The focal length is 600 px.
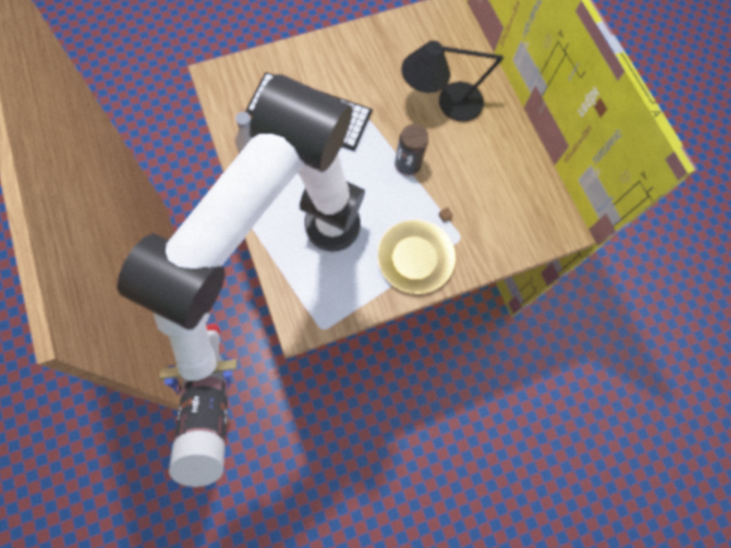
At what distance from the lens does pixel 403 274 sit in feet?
4.636

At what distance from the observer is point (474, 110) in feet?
5.046

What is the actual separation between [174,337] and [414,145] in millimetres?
712

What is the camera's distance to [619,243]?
2.288 m

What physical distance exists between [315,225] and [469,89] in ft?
1.834

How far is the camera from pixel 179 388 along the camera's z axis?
3.272ft

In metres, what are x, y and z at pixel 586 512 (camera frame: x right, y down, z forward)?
(0.717, 0.772, 2.004)

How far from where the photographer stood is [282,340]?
1359 mm

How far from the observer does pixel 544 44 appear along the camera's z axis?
53.86 inches

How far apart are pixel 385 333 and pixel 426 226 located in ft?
2.554

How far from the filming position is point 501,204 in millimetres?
1483

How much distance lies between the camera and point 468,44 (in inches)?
63.76

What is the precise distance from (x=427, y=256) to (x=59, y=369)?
85.5 cm

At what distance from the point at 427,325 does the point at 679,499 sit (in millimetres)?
992

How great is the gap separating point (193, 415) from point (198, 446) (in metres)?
0.059

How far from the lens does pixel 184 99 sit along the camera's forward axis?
237.8cm

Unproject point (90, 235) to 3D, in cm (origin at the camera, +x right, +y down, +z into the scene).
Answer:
(-49.6, -6.9, 108.4)

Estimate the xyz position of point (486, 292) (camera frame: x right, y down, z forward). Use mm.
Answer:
(440, 67, 2205)
